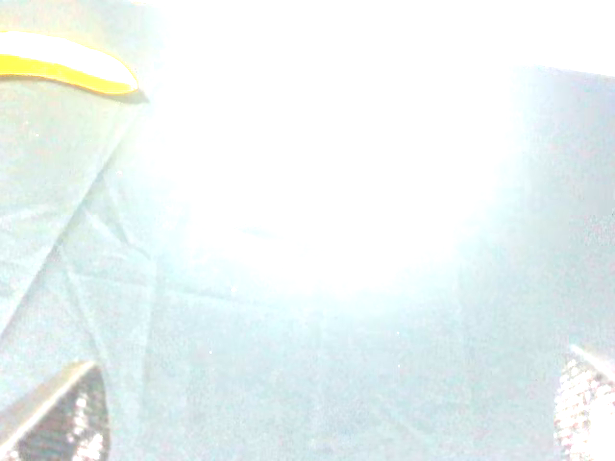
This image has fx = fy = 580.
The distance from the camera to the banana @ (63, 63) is 550 mm.
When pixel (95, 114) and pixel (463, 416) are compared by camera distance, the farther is pixel (95, 114).
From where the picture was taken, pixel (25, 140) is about 509 mm away.
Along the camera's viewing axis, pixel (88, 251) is 442 mm out.
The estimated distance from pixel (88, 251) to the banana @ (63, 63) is 211 mm.
